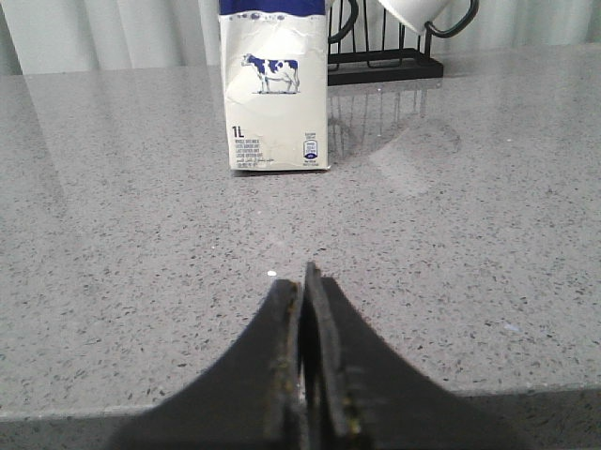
Operator: What depth would a depth sensor at the camera report for the spot at pixel (132, 302), in centimeters? Round it.
Robot: approx. 23 cm
Operator: how far away is the spot at pixel (484, 410) from the camera in this shot
Use centimeters. Round it.
Robot: approx. 17 cm
Operator: What is the distance between the camera and the spot at pixel (305, 367), in centimeters? Round it.
Robot: approx. 11 cm
Operator: I want to know how far the spot at pixel (129, 399) is from the camera. Use centimeters. Round it.
Robot: approx. 18 cm
Operator: Find the depth of the spot at pixel (236, 50). Use centimeters. Round it.
Robot: approx. 31 cm
Operator: At what distance from the camera does the spot at pixel (292, 34) appear, in centimeters? Round it.
Robot: approx. 30 cm
